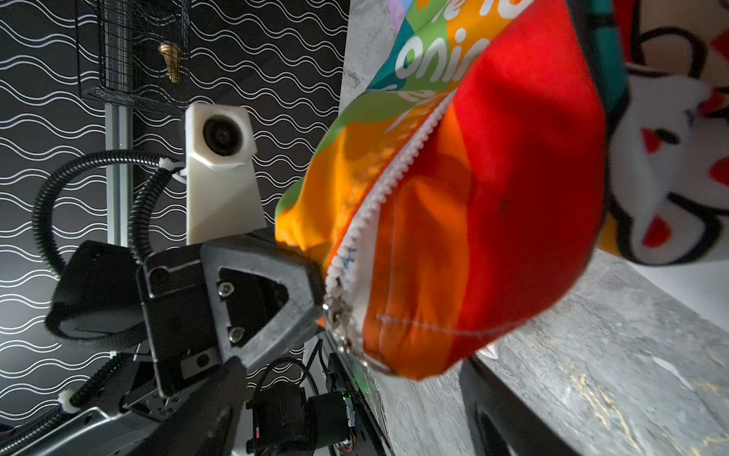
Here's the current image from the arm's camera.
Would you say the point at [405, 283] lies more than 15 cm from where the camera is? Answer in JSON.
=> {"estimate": false}
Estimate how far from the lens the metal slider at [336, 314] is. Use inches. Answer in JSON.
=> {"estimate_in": 3.5}
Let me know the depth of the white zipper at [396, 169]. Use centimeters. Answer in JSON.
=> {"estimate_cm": 8.3}
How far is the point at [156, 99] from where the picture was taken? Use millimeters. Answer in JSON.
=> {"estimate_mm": 461}
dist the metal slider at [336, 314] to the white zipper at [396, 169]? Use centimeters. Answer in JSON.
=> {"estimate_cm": 5.0}
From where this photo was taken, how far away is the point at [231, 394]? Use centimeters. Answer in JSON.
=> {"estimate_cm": 8.3}
